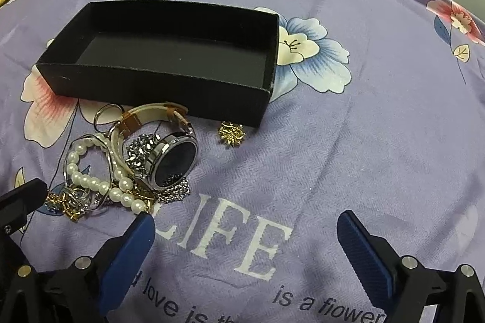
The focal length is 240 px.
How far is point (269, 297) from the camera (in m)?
0.128
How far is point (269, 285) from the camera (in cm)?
13.1
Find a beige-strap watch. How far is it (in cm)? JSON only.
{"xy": [174, 162], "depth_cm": 14.1}
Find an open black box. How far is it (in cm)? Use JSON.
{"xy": [153, 89], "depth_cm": 15.4}
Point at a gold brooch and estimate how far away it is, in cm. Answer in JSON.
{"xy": [231, 134], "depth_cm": 16.8}
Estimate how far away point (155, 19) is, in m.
0.196
